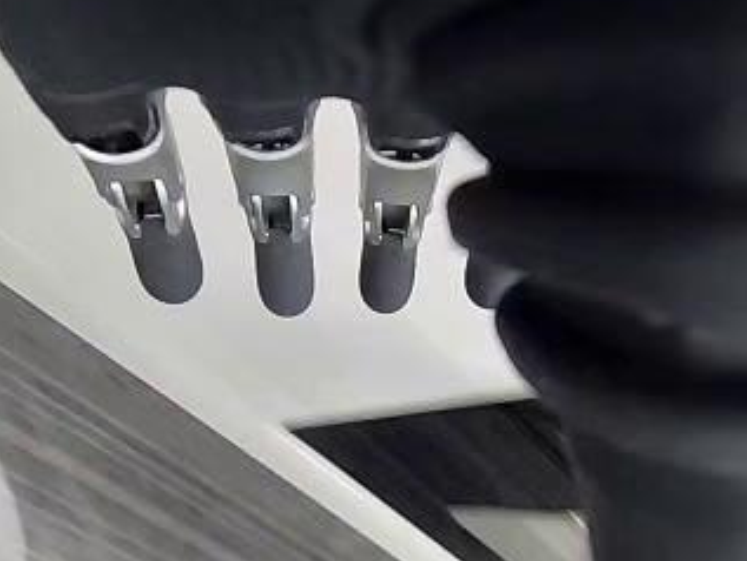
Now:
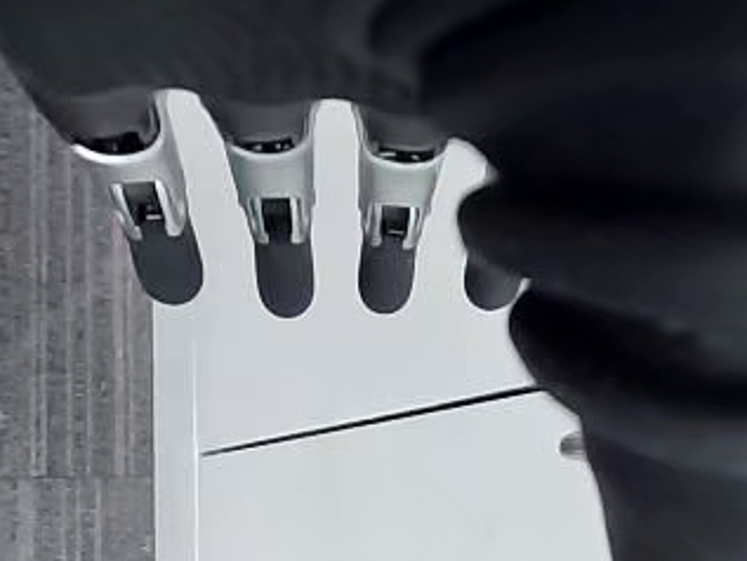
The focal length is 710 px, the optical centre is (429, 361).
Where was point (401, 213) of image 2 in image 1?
on the gripper
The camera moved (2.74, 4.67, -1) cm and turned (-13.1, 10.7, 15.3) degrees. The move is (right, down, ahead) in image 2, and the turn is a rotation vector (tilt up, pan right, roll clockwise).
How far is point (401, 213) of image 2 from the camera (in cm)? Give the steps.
Same point in image 1: it moves with the camera, so can't triangulate
Estimated depth ~ 16.5 cm
